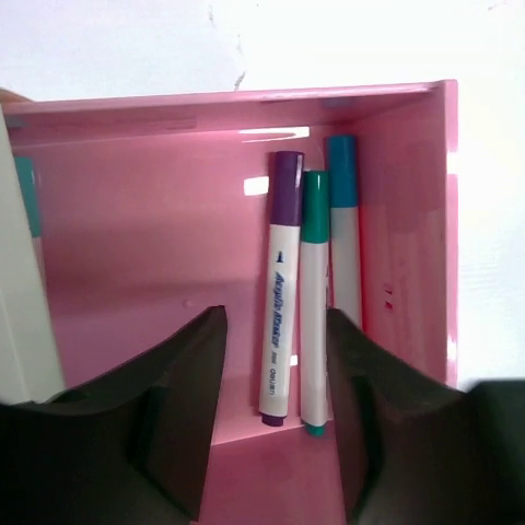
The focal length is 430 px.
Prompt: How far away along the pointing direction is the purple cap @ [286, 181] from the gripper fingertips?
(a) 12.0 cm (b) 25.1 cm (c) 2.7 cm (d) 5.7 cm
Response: d

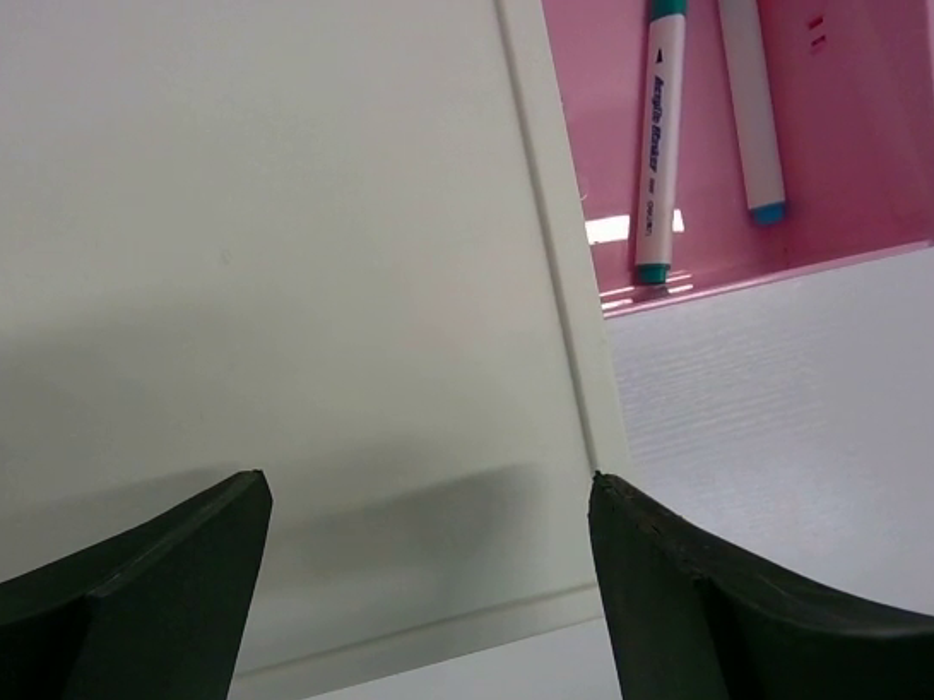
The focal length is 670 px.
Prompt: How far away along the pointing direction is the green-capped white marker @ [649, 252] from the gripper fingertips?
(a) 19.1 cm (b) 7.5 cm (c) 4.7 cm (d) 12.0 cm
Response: d

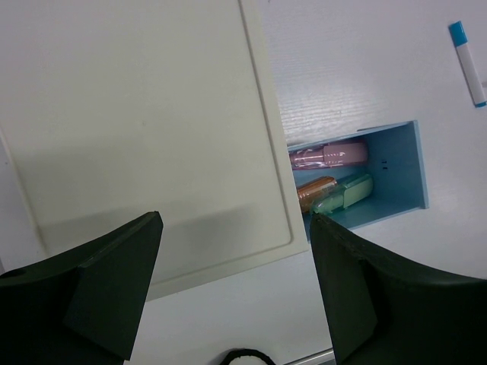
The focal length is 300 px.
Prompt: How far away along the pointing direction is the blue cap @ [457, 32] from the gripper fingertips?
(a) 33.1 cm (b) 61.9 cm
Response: a

